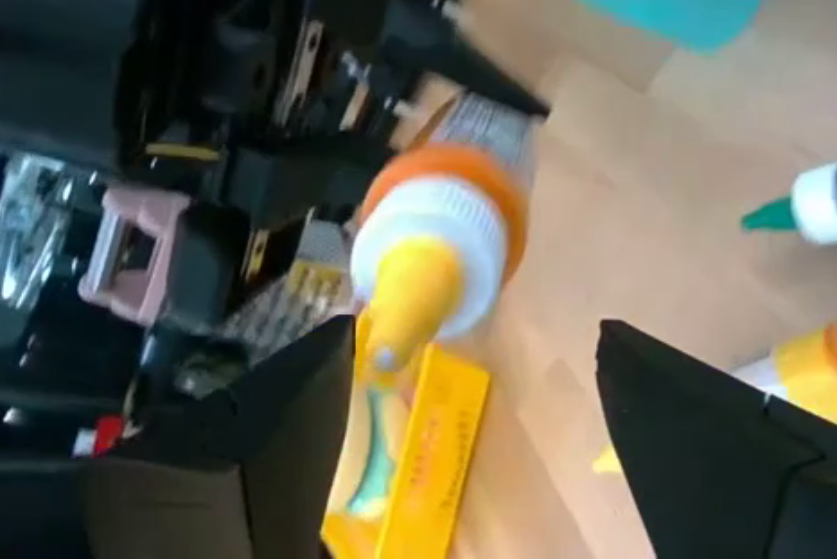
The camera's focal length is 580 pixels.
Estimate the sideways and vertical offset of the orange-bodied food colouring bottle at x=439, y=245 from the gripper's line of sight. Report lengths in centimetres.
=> Move 0.7 centimetres to the left and 2.1 centimetres up.
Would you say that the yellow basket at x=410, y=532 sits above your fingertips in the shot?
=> No.
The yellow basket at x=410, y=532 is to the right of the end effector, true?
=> No
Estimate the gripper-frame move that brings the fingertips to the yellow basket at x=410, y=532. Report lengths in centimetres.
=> The fingertips will meet the yellow basket at x=410, y=532 after a gripper-frame move of 1.6 centimetres to the left, 22.2 centimetres down and 16.5 centimetres forward.
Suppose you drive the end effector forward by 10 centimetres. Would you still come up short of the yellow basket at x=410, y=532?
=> Yes
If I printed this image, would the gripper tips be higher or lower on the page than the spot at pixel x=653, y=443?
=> The gripper tips are higher in the image.
